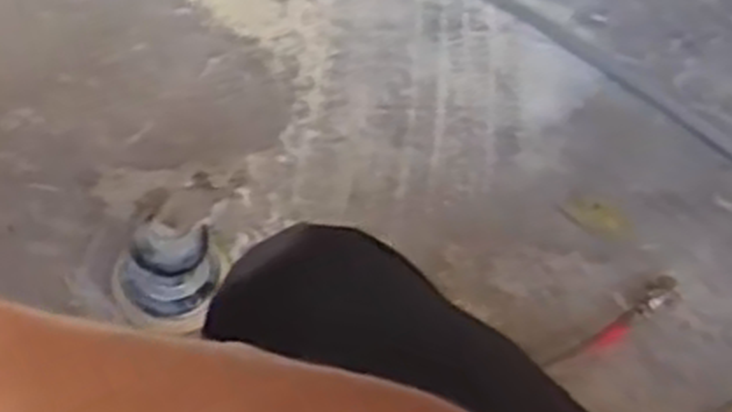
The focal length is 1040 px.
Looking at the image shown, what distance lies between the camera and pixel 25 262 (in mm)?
1003

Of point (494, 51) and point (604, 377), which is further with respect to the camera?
point (494, 51)

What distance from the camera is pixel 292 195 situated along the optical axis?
1071 millimetres

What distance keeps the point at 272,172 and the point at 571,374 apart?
35.9cm

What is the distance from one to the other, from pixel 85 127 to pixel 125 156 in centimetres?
6.2

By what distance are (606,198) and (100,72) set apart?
1.845 ft

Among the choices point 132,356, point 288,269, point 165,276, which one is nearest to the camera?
point 132,356

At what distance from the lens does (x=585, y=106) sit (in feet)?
3.98

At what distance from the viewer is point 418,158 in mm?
1124

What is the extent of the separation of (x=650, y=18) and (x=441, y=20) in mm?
262

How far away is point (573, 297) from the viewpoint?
1.05 m

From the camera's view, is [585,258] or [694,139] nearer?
[585,258]

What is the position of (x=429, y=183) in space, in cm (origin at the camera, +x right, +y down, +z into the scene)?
(6.4, -2.3, 111.2)

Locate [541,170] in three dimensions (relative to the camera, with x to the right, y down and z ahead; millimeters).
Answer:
(185, -36, 1154)

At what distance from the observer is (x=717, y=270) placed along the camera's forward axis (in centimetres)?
104.9

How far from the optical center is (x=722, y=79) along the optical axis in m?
1.25

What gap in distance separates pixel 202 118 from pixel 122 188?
0.427 feet

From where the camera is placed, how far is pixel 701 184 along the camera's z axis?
115.7 centimetres

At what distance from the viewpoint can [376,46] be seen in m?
1.23

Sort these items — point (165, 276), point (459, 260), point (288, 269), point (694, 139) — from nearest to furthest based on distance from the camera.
1. point (288, 269)
2. point (165, 276)
3. point (459, 260)
4. point (694, 139)

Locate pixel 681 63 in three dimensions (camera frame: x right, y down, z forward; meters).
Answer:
(0.357, -0.160, 1.260)

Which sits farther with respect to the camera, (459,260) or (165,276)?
(459,260)

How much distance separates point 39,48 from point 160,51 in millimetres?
136
